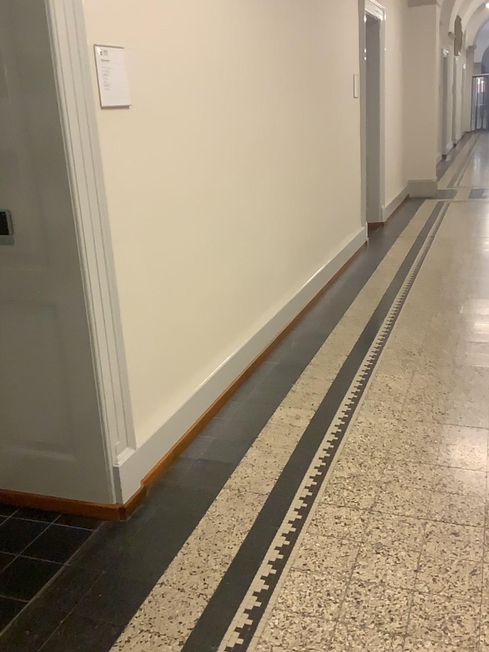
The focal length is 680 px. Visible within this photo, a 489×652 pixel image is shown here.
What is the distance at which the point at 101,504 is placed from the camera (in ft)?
8.74

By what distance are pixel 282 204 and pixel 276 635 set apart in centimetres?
310

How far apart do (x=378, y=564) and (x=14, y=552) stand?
1282 millimetres

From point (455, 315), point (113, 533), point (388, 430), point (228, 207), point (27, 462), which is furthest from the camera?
point (455, 315)

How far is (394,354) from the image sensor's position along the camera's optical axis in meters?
4.11

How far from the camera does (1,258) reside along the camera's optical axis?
2.47 metres

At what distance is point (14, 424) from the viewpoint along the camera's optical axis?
2.70m

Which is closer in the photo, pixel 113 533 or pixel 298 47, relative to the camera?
pixel 113 533

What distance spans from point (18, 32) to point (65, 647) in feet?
6.25

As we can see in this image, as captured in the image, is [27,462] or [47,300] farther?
[27,462]

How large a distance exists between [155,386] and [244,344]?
1136 millimetres

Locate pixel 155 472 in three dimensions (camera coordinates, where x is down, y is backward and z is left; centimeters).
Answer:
(63, -293, 38)

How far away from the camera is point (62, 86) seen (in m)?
2.21

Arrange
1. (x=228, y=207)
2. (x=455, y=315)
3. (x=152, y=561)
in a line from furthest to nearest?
(x=455, y=315), (x=228, y=207), (x=152, y=561)

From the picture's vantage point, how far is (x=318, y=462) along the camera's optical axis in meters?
2.94

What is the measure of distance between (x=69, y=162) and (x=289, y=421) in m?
1.71

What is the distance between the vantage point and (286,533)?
2481mm

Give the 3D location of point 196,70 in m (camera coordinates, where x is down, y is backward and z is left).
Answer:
(-1.22, -3.20, 0.23)

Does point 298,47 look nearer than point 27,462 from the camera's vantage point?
No

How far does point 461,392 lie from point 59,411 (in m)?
2.07

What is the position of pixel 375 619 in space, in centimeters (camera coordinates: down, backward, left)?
(87, -206, -39)

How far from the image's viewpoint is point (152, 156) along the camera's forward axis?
9.26 ft

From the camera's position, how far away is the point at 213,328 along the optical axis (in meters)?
3.58
